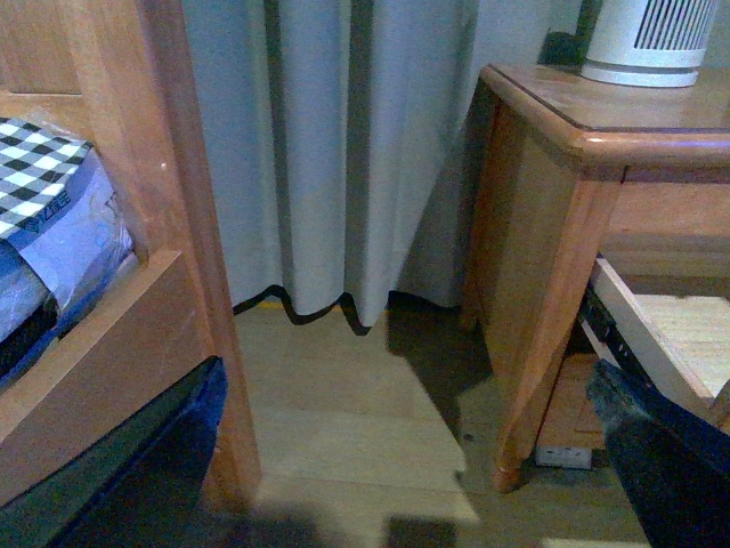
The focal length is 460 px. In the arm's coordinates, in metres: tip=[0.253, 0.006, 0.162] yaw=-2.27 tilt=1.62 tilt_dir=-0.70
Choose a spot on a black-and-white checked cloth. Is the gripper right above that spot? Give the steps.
Black-and-white checked cloth: pixel (39, 160)
Going straight down, the gripper lands: below the image
Error right in the image ≈ -0.228 m
Error up in the image ≈ 0.228 m
Image right, in the arm's axes = (cos(yaw), sin(yaw)) = (cos(-2.27), sin(-2.27)) = (-0.644, -0.765)
Image up, in the arm's axes = (-sin(yaw), cos(yaw)) = (0.765, -0.644)
Move = error right × image right + error up × image up = -0.228 × (-0.644, -0.765) + 0.228 × (0.765, -0.644) = (0.321, 0.028) m
New position = tip + move = (0.253, 0.006) + (0.321, 0.028) = (0.574, 0.034) m
Distance to move = √(0.321² + 0.028²) = 0.322 m
Lined up (within 0.02 m)? 0.322 ≥ 0.02, so no
